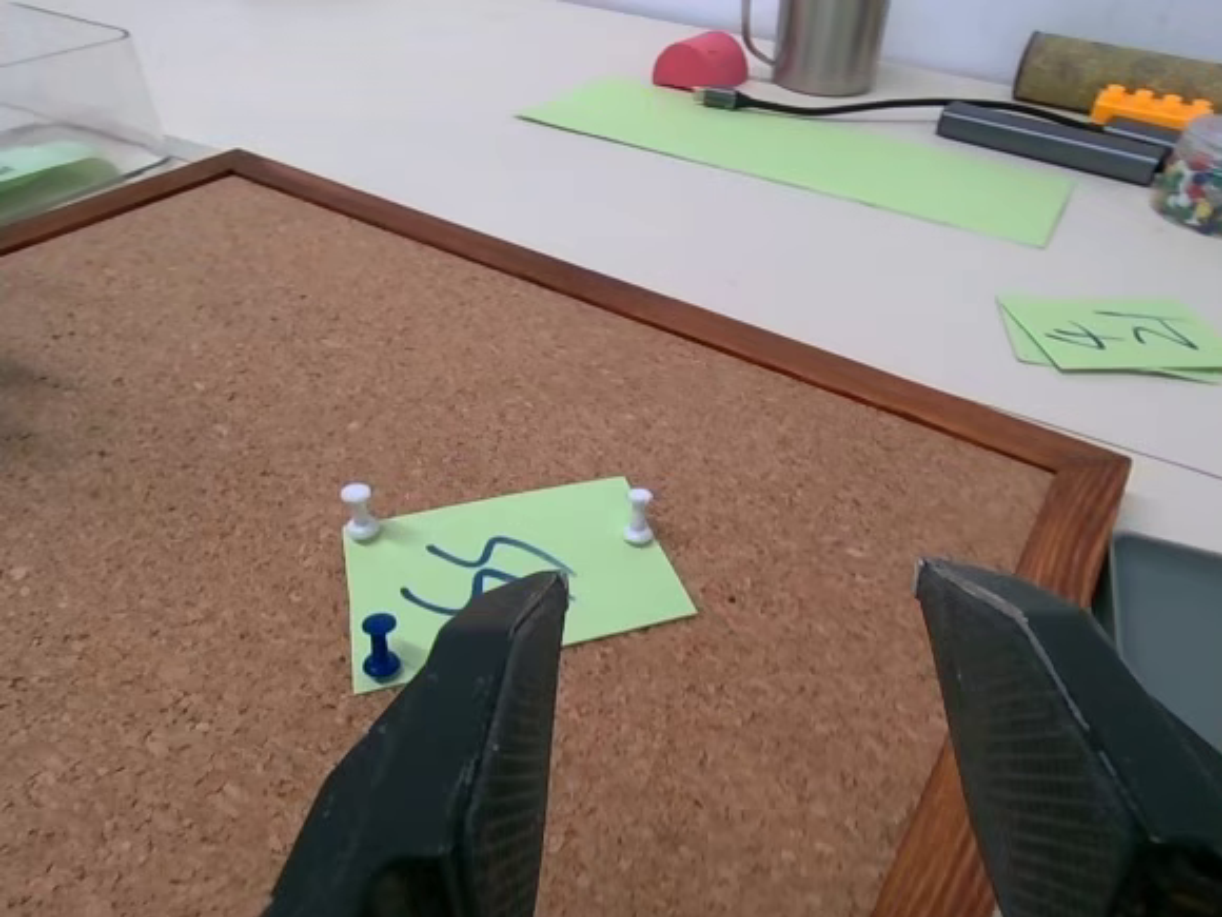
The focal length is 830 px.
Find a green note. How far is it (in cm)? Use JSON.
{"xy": [966, 190], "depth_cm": 43.1}
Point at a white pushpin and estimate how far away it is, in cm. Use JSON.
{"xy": [363, 525], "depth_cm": 20.0}
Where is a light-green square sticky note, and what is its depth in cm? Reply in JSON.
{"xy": [432, 559], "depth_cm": 19.9}
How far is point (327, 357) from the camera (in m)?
0.260
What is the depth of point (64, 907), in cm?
13.7
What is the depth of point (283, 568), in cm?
19.5
